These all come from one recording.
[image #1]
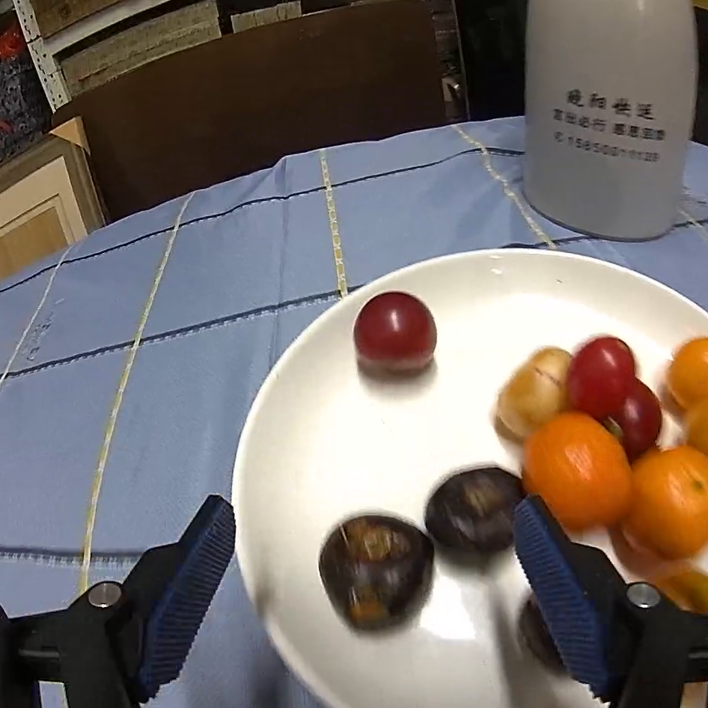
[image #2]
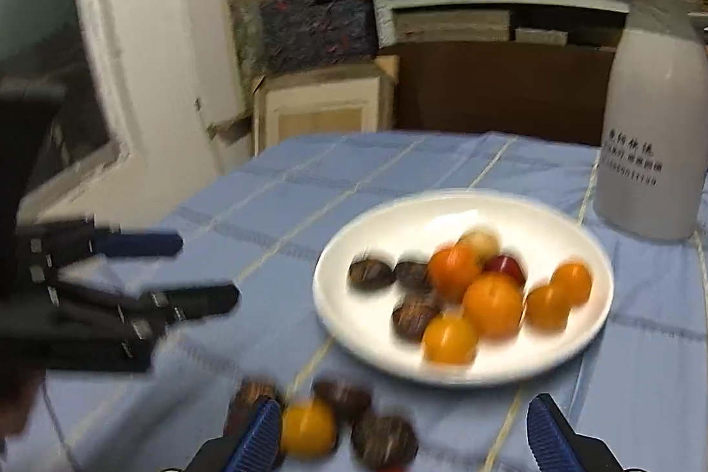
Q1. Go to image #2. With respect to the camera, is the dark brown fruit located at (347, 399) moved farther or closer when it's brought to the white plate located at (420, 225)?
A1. farther

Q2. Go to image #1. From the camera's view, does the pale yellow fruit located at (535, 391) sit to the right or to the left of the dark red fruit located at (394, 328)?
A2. right

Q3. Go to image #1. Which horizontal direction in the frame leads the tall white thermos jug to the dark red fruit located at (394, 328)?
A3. left

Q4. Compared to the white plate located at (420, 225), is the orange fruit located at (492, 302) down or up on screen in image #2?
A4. down

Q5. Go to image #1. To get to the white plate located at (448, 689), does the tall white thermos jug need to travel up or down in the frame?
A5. down

